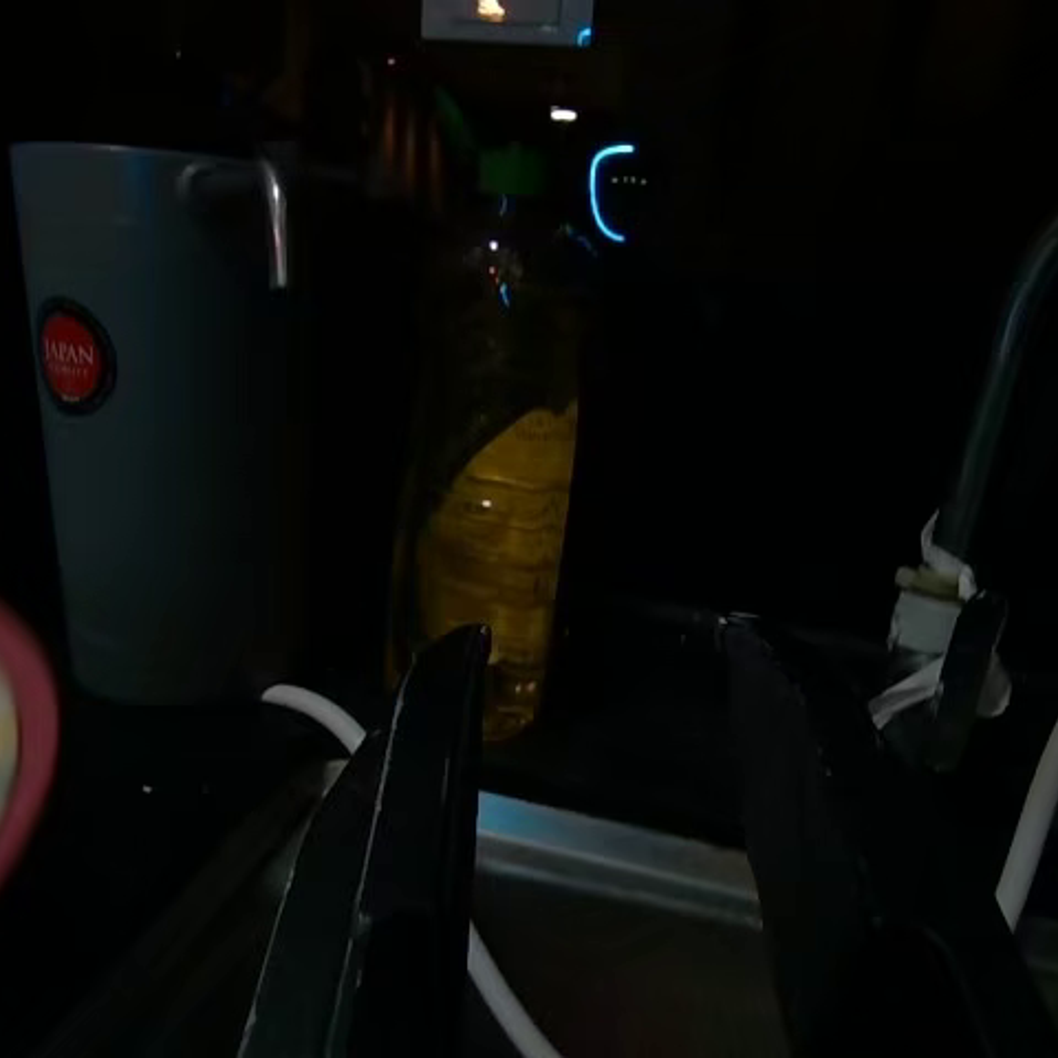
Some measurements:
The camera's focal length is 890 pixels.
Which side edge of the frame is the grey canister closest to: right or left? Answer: left
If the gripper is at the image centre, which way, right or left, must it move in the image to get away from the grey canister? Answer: right
